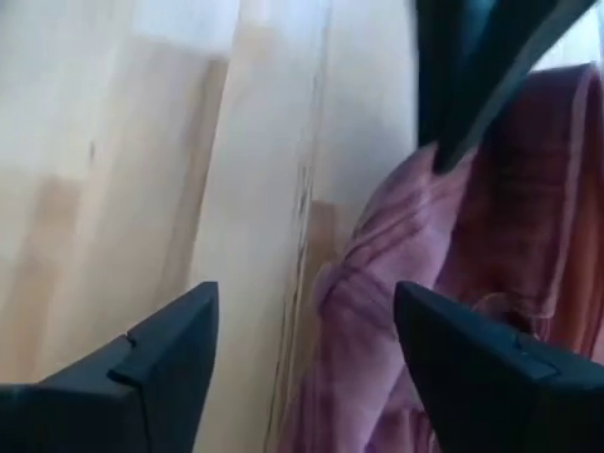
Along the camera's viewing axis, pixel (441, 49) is 12 centimeters out.
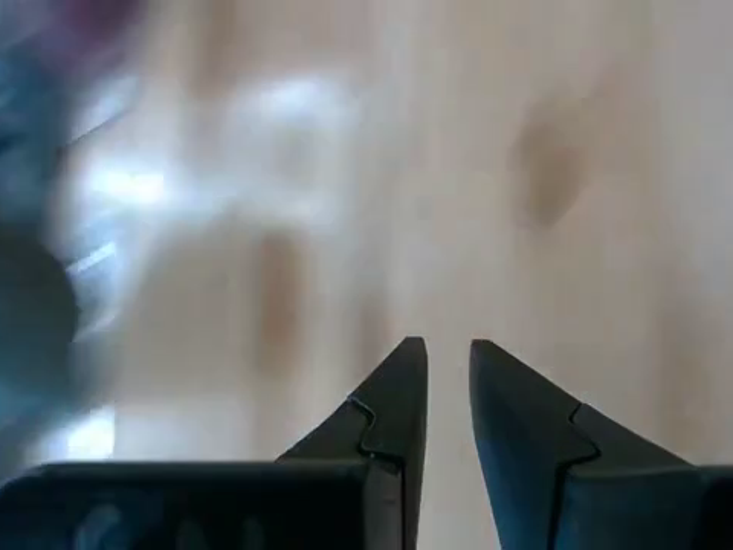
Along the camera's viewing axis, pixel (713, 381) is 11 centimeters out.
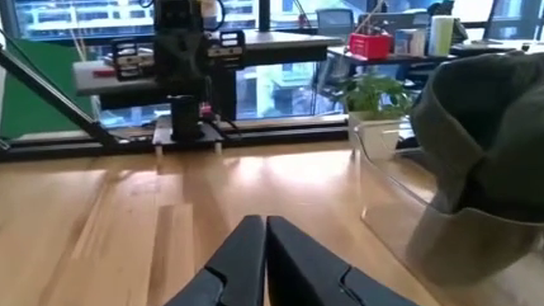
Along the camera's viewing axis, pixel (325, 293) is 7 centimeters out.
